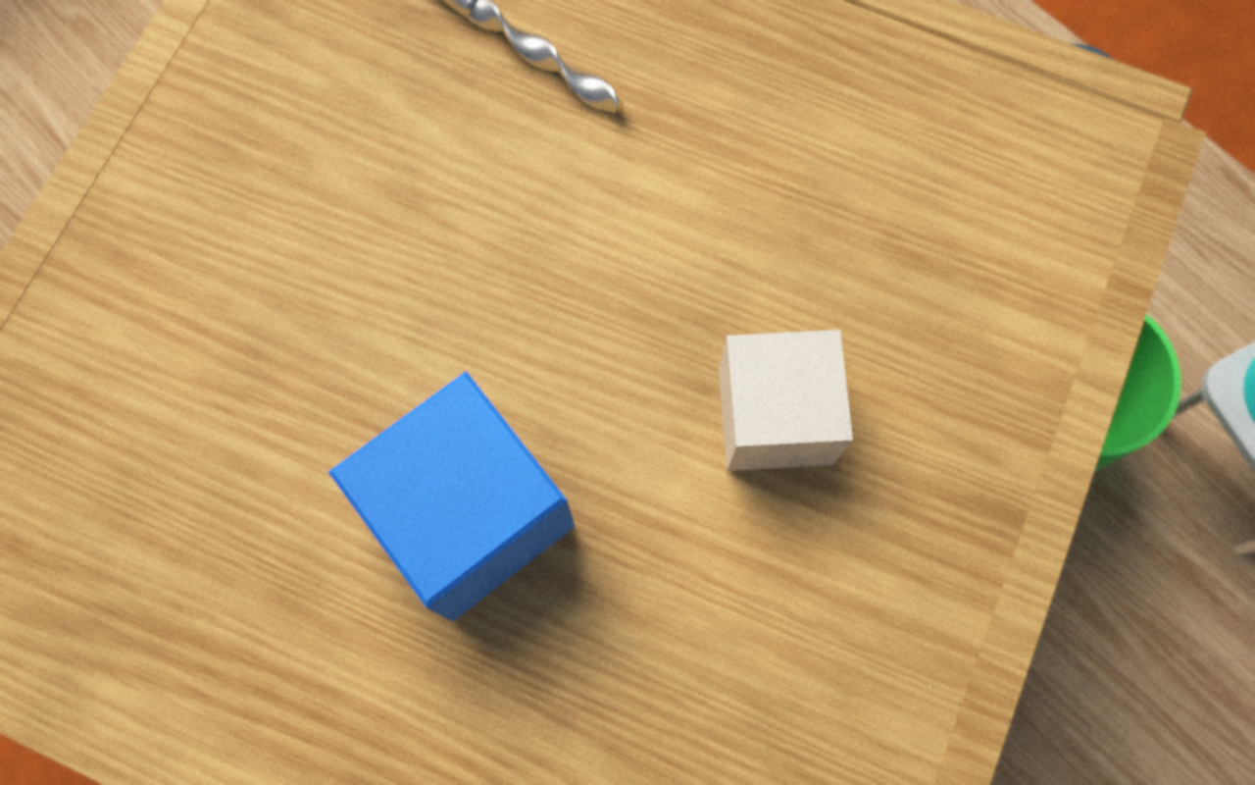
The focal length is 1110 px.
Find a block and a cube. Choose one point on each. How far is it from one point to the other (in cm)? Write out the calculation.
Block: at (454, 497), depth ≈ 27.3 cm
Cube: at (783, 399), depth ≈ 29.2 cm
Difference in the image plane ≈ 8.7 cm
Depth difference = 29.2 - 27.3 = 1.9 cm
Total distance = sqrt(difference in the image plane^2 + depth difference^2) = sqrt(8.7^2 + 1.9^2) = 8.9 cm
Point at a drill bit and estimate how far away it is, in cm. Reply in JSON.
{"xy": [541, 54], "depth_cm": 34.8}
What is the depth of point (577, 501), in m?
0.315
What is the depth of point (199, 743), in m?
0.298
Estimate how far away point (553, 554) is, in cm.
31.1
